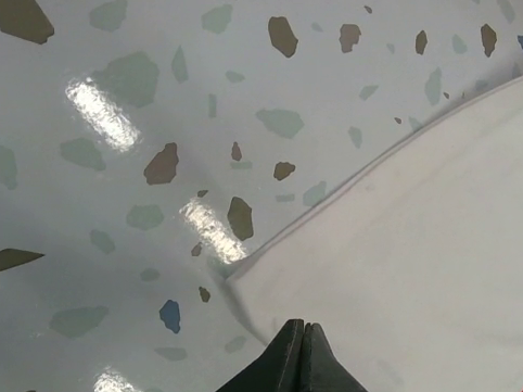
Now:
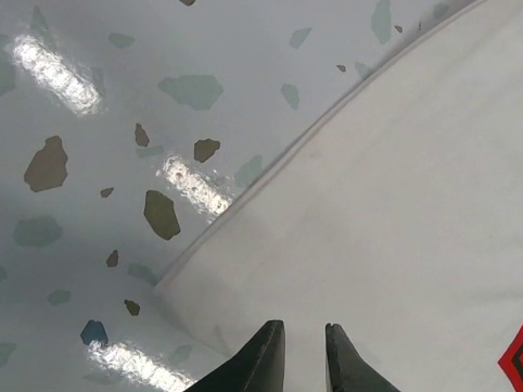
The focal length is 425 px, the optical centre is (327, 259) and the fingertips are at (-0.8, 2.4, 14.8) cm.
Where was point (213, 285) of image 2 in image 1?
[273, 286]
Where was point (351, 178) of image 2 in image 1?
[396, 212]
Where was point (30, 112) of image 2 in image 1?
[159, 122]
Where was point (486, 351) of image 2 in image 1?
out of view
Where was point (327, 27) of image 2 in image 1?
[390, 87]
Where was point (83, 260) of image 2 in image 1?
[174, 246]
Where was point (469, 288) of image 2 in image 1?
[488, 328]
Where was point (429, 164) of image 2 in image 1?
[462, 210]
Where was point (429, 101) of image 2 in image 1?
[466, 157]
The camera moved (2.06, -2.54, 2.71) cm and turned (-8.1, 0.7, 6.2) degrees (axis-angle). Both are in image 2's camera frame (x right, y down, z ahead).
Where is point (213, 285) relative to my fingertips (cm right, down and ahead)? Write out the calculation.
In image 1: (273, 286)
Lens distortion: small
With the camera's turn undone = (273, 286) rotated by (8.1, -0.7, -6.2) degrees = (268, 232)
Disparity in x = 268 − 213 = 55 px
Pixels from centre = 268 − 327 = -59 px
Depth = (focal length × move right − pixels from centre × move ahead) ÷ disparity = (425 × 2.06 − (-59) × 2.71) ÷ 55 = (875.5 − (-159.89)) ÷ 55 = 1035.39 ÷ 55 = 18.8 cm
Right of the camera = (x − centre x) × depth ÷ focal length = (213 − 327) × 18.8 ÷ 425 = -5.0 cm
Down from the camera = (y − centre y) × depth ÷ focal length = (285 − 259) × 18.8 ÷ 425 = 1.2 cm
Offset = (right, down, depth) − fingertips = (-5.0, 1.2, 18.8) − (-0.8, 2.4, 14.8) = (-4.2, -1.2, 4.0) cm
Between the fingers? no
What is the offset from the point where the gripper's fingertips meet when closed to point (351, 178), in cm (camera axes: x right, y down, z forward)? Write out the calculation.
In image 1: (396, 212)
Lens distortion: small
With the camera's turn undone = (396, 212) rotated by (8.1, -0.7, -6.2) degrees = (384, 143)
Disparity in y = 143 − 178 = -35 px
Pixels from centre = 143 − 259 = -116 px
Depth = (focal length × move down − pixels from centre × move ahead) ÷ disparity = (425 × (-2.54) − (-116) × 2.71) ÷ (-35) = (-1079.5 − (-314.36)) ÷ (-35) = -765.14 ÷ (-35) = 21.9 cm
Right of the camera = (x − centre x) × depth ÷ focal length = (351 − 327) × 21.9 ÷ 425 = 1.2 cm
Down from the camera = (y − centre y) × depth ÷ focal length = (178 − 259) × 21.9 ÷ 425 = -4.2 cm
Offset = (right, down, depth) − fingertips = (1.2, -4.2, 21.9) − (-0.8, 2.4, 14.8) = (2.0, -6.6, 7.1) cm
Between the fingers? no
